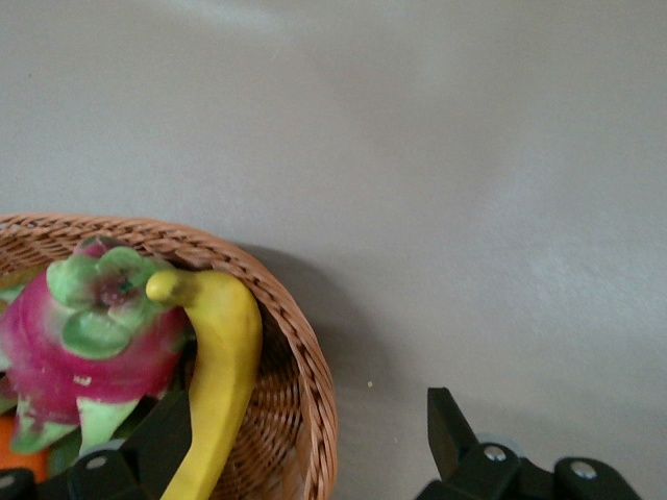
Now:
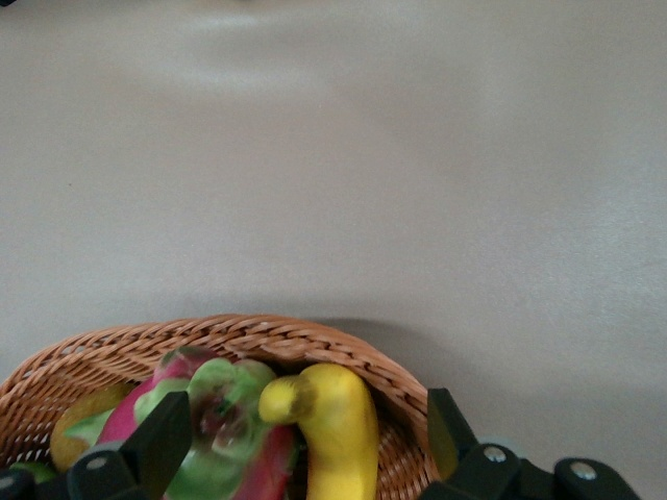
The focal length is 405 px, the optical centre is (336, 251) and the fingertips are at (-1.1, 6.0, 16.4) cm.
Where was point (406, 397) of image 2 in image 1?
[282, 311]
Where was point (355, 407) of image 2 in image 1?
[236, 308]
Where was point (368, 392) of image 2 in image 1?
[253, 302]
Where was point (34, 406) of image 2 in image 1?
out of view
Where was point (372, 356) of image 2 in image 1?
[262, 274]
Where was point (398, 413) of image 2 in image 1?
[275, 324]
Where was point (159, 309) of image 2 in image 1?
[100, 210]
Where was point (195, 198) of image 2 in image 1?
[148, 114]
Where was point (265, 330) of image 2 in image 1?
[179, 237]
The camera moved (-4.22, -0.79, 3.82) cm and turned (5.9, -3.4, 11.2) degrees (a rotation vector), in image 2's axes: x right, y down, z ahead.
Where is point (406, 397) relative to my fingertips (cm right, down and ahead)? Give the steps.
Match in image 1: (282, 311)
Lens distortion: small
Corrected for the turn = (282, 311) rotated by (-5.9, 3.4, -11.2) degrees = (322, 361)
Shift in x = 322 - 406 = -84 px
Pixels from centre = 322 - 336 = -14 px
Depth = (focal length * move right - pixels from centre * move ahead) / shift = (405 * (-4.22) - (-14) * 3.82) / (-84) = (-1709.1 - (-53.48)) / (-84) = -1655.62 / (-84) = 19.7 cm
Right of the camera = (x - centre x) * depth / focal length = (406 - 336) * 19.7 / 405 = 3.4 cm
Down from the camera = (y - centre y) * depth / focal length = (397 - 251) * 19.7 / 405 = 7.1 cm
From the fingertips = (right, down, depth) - fingertips = (3.4, 7.1, 19.7) - (-1.1, 6.0, 16.4) = (4.5, 1.1, 3.3) cm
Between the fingers? no
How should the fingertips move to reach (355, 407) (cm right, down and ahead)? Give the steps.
Match in image 1: (236, 308)
Lens distortion: small
Corrected for the turn = (236, 308) rotated by (-5.9, 3.4, -11.2) degrees = (276, 366)
Shift in x = 276 - 355 = -79 px
Pixels from centre = 276 - 336 = -60 px
Depth = (focal length * move right - pixels from centre * move ahead) / shift = (405 * (-4.22) - (-60) * 3.82) / (-79) = (-1709.1 - (-229.2)) / (-79) = -1479.9 / (-79) = 18.7 cm
Right of the camera = (x - centre x) * depth / focal length = (355 - 336) * 18.7 / 405 = 0.9 cm
Down from the camera = (y - centre y) * depth / focal length = (407 - 251) * 18.7 / 405 = 7.2 cm
From the fingertips = (right, down, depth) - fingertips = (0.9, 7.2, 18.7) - (-1.1, 6.0, 16.4) = (2.0, 1.2, 2.3) cm
Between the fingers? no
